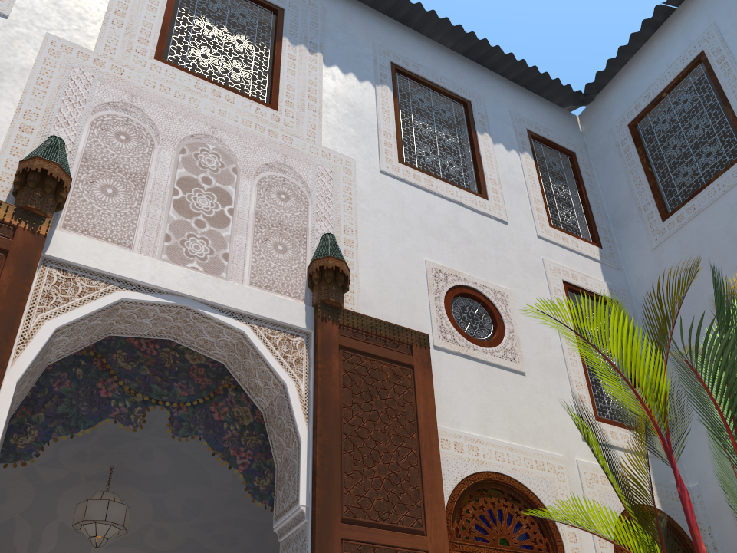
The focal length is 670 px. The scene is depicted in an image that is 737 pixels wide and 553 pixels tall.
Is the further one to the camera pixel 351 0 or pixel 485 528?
pixel 351 0

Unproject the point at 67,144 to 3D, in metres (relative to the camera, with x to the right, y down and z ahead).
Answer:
(-1.24, -0.53, 2.87)

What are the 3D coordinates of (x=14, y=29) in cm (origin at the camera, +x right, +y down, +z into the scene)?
(-155, -107, 313)

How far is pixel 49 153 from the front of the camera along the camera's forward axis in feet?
8.77

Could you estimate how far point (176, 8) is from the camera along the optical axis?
4.89 m

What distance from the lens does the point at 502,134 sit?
15.9ft

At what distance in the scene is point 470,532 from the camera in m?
2.71

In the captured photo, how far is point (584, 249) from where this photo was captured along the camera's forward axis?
14.7 ft

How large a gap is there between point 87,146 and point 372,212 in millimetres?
1397

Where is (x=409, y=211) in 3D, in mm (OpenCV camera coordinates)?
(223, -350, 3782)

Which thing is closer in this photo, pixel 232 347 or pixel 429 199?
pixel 232 347

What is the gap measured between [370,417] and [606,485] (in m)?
1.38

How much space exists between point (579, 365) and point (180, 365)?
217 centimetres

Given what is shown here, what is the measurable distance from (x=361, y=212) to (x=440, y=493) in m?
1.56

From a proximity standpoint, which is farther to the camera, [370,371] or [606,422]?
[606,422]

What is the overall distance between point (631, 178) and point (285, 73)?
2492mm

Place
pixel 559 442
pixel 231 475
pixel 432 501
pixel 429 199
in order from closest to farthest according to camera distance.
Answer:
pixel 432 501 < pixel 559 442 < pixel 429 199 < pixel 231 475

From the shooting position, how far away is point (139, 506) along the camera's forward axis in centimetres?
433

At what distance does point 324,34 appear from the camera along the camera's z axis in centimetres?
442

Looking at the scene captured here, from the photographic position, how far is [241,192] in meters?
3.21

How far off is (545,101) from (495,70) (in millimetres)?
466

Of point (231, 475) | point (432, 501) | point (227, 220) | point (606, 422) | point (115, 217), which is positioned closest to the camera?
point (432, 501)

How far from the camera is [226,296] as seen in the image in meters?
2.78
